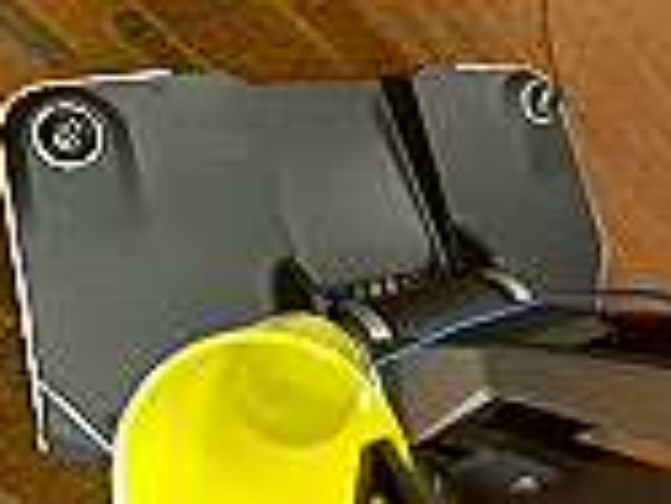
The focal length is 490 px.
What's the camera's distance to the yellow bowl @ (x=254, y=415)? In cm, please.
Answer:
The estimated depth of the yellow bowl @ (x=254, y=415) from the camera is 20.2 cm.
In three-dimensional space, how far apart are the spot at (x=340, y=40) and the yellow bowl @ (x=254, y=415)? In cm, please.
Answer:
The real-world distance between the spot at (x=340, y=40) and the yellow bowl @ (x=254, y=415) is approximately 78.2 cm.
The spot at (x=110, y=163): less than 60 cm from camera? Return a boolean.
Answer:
True
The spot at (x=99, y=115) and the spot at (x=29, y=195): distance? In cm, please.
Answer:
The distance separating the spot at (x=99, y=115) and the spot at (x=29, y=195) is roughly 8.9 cm.
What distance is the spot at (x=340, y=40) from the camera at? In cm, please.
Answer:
The distance from the camera to the spot at (x=340, y=40) is 84.8 cm.
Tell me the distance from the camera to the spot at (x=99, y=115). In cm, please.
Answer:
The distance between the lens and the spot at (x=99, y=115) is 40.9 cm.
